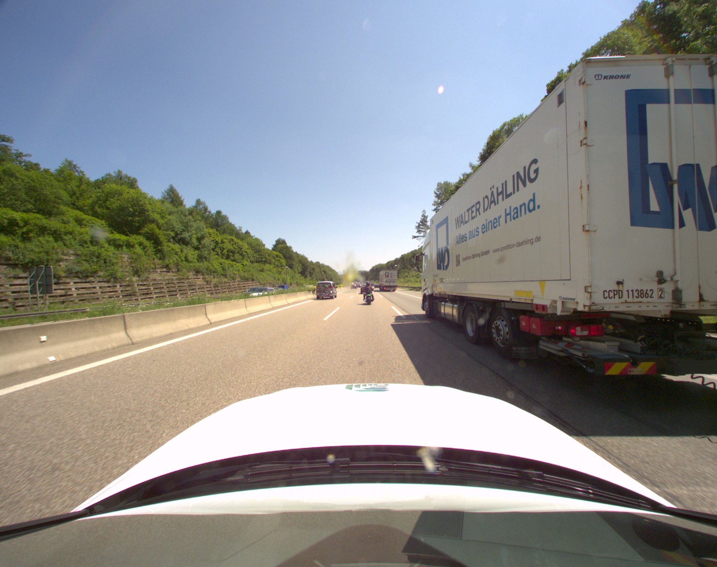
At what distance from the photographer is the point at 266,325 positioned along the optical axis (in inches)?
392

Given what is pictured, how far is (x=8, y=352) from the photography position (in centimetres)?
478

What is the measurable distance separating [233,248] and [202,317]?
220 ft

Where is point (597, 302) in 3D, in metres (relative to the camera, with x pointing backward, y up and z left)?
(-2.96, -0.22, -2.58)

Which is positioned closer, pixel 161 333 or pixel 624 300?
pixel 624 300

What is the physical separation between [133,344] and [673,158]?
1041 cm

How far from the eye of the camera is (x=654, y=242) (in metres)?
2.53

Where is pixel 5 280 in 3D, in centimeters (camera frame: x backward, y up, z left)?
(-2200, 16, 2934)

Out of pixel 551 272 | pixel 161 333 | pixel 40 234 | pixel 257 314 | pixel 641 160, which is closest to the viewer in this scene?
pixel 641 160

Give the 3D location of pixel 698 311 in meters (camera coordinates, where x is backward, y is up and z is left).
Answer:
(-2.56, -0.28, -3.20)

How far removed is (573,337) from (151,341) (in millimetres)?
9438

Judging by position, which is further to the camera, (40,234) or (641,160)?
(40,234)

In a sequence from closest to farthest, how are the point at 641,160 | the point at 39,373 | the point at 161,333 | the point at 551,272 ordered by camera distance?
1. the point at 641,160
2. the point at 551,272
3. the point at 39,373
4. the point at 161,333

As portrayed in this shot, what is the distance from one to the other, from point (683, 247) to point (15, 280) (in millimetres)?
37924

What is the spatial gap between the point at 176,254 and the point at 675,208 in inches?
2091

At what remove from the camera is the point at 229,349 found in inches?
250

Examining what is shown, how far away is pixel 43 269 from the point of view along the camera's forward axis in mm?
22320

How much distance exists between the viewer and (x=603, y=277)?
2856mm

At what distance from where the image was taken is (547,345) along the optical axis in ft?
13.3

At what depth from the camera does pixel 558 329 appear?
11.9 ft

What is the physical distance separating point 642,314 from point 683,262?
62 cm

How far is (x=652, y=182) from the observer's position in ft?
8.31

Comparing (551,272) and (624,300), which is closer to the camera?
(624,300)
